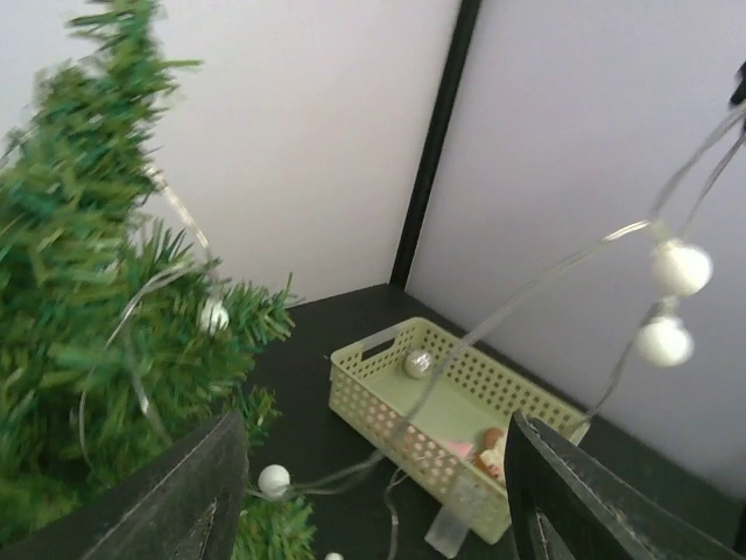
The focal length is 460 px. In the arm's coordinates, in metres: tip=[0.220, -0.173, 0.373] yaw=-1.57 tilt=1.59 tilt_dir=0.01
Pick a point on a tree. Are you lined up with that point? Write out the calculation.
Tree: at (78, 432)
Where the gripper would land if lowered straight down: below the picture
Gap right in the picture ≈ -0.099 m
Gap up in the picture ≈ 0.054 m
Picture right, in the arm's axes = (cos(yaw), sin(yaw)) = (cos(-1.57), sin(-1.57)) = (0.001, -1.000)
Picture up, in the arm's axes = (-sin(yaw), cos(yaw)) = (1.000, 0.001)
Move = gap right × picture right + gap up × picture up = -0.099 × (0.001, -1.000) + 0.054 × (1.000, 0.001) = (0.054, 0.099) m
Goal = tip + move = (0.220, -0.173) + (0.054, 0.099) = (0.274, -0.074) m
Distance to move = √(0.054² + 0.099²) = 0.113 m
Lined up (within 0.02 m)? 0.113 ≥ 0.02, so no
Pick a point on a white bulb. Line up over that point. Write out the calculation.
White bulb: at (664, 341)
Where the gripper would land if lowered straight down: below the picture
Gap right in the picture ≈ 0.096 m
Gap up in the picture ≈ 0.059 m
Picture right, in the arm's axes = (cos(yaw), sin(yaw)) = (cos(-1.57), sin(-1.57)) = (0.001, -1.000)
Picture up, in the arm's axes = (-sin(yaw), cos(yaw)) = (1.000, 0.001)
Move = gap right × picture right + gap up × picture up = 0.096 × (0.001, -1.000) + 0.059 × (1.000, 0.001) = (0.059, -0.096) m
Goal = tip + move = (0.220, -0.173) + (0.059, -0.096) = (0.279, -0.269) m
Distance to move = √(0.059² + (-0.096)²) = 0.113 m
Already lined up (within 0.02 m)? 0.113 ≥ 0.02, so no
